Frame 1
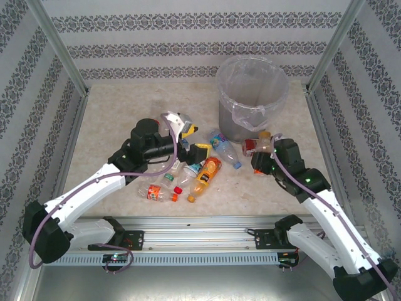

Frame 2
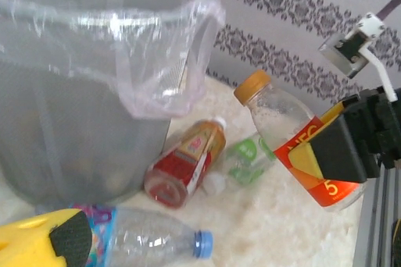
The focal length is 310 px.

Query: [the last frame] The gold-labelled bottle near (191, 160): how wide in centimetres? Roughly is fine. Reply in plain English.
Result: About 6 centimeters, judging by the image.
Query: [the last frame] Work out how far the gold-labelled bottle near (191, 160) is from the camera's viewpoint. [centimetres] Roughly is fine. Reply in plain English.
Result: Its depth is about 42 centimeters.
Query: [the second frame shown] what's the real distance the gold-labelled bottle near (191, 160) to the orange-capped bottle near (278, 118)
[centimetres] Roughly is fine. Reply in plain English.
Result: Around 17 centimeters.
